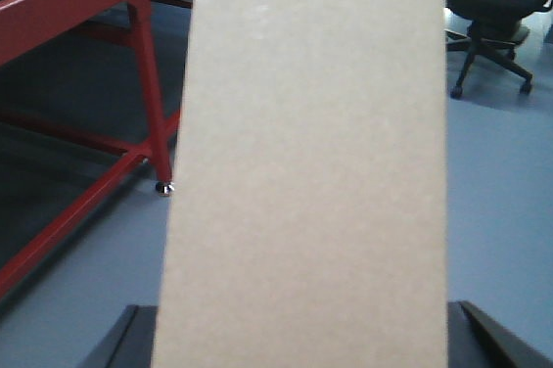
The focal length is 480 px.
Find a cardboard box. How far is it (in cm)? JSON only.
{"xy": [307, 208], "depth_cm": 8.1}
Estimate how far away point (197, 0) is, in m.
0.090
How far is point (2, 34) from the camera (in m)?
0.891
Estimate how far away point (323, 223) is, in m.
0.081
